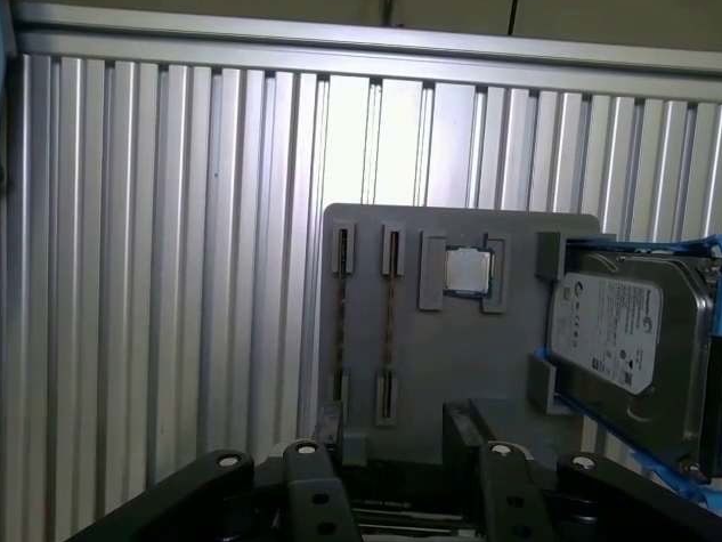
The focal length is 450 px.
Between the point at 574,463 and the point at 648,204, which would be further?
the point at 648,204

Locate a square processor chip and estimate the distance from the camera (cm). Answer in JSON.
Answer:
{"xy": [467, 273], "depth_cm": 32.7}

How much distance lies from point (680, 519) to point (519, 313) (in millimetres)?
263

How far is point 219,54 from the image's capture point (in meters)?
0.331

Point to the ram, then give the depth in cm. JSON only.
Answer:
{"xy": [390, 328], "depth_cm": 33.4}

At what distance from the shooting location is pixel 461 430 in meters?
0.124

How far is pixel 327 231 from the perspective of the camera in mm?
329

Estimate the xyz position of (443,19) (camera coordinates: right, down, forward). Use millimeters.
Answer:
(61, -186, 333)

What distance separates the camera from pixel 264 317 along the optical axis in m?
0.343

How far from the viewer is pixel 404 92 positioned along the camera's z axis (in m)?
0.333

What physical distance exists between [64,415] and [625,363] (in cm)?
39.6

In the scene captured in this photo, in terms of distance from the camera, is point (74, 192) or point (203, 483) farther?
point (74, 192)

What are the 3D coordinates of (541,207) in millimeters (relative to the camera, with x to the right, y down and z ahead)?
(135, -48, 336)

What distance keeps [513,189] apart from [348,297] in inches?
5.79

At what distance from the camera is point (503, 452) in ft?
0.339

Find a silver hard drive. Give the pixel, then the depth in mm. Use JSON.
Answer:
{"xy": [606, 328], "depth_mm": 260}

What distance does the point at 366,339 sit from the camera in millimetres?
337

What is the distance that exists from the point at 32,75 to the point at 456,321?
36.4 centimetres

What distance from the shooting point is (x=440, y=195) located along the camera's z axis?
33.7 cm

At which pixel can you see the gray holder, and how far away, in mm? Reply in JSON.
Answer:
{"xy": [452, 361], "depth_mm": 339}
